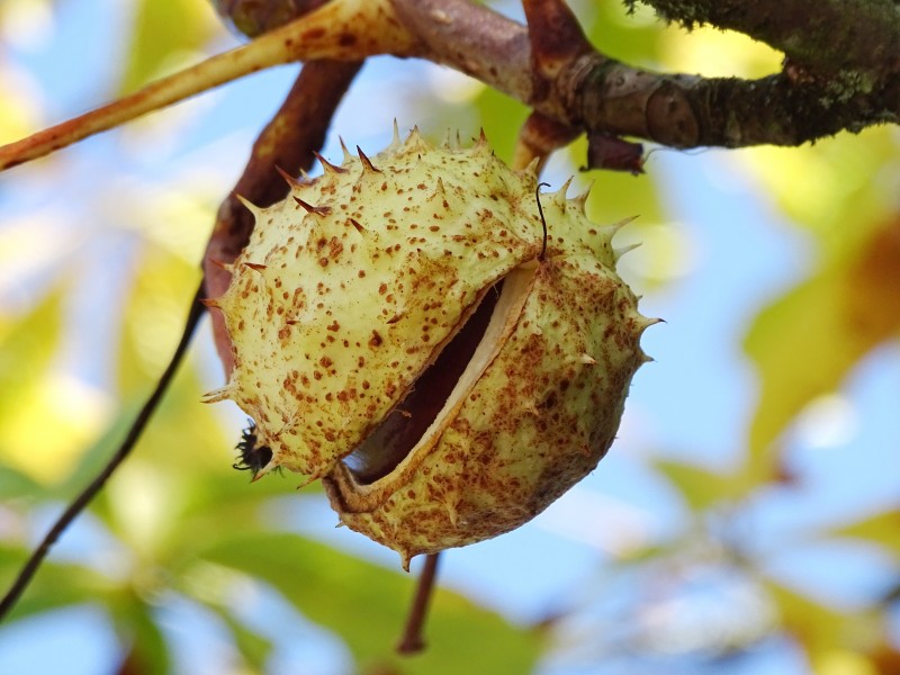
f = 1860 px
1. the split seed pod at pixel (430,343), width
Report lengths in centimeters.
5 cm
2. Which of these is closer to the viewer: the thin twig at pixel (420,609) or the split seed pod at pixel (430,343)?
the split seed pod
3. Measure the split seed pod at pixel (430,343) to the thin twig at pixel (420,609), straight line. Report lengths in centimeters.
6 cm
